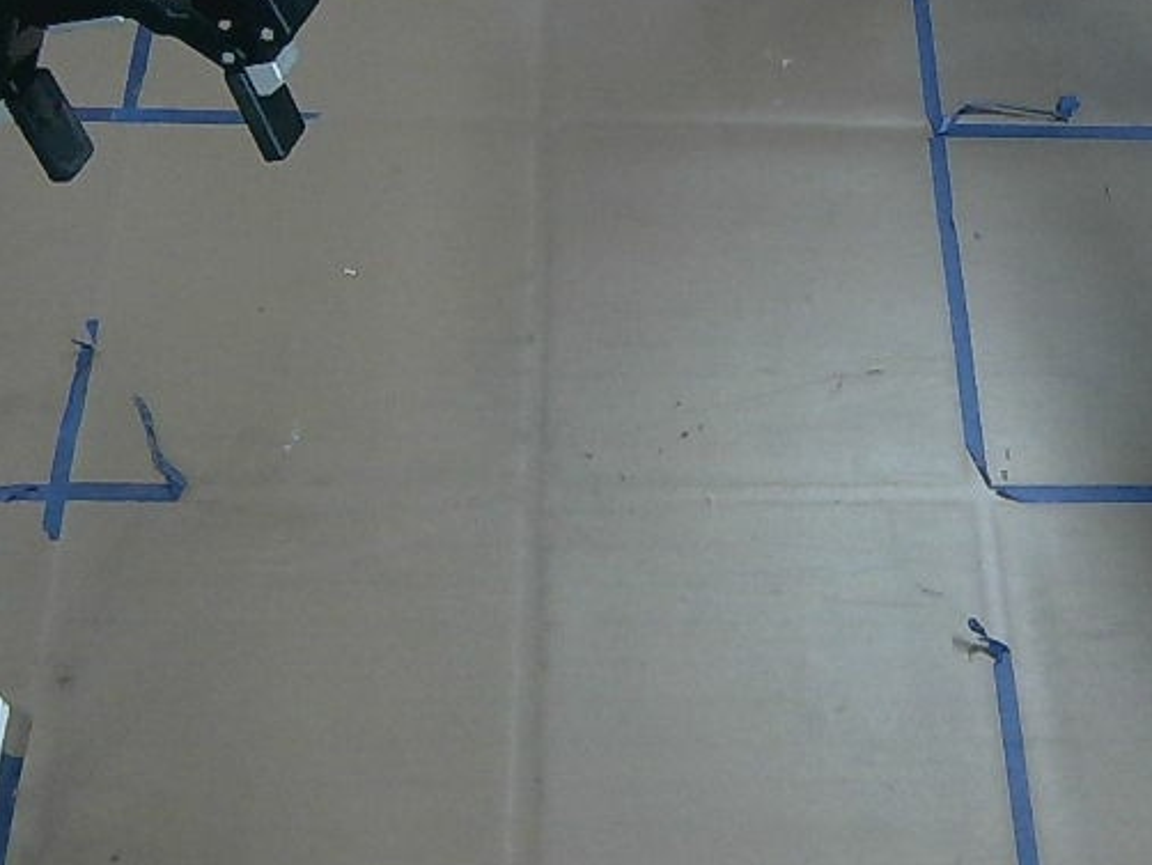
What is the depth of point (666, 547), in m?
0.842
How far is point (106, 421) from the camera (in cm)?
86.2
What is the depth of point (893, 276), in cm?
93.1
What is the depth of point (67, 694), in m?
0.789
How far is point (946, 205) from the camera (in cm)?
95.6
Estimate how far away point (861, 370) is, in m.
0.902
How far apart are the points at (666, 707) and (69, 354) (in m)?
0.380
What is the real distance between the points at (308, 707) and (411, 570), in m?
0.085
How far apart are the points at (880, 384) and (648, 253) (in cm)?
15.4
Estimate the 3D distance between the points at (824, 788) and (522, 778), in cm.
14.9
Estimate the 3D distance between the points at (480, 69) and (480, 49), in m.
0.015
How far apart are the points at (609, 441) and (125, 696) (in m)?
0.276
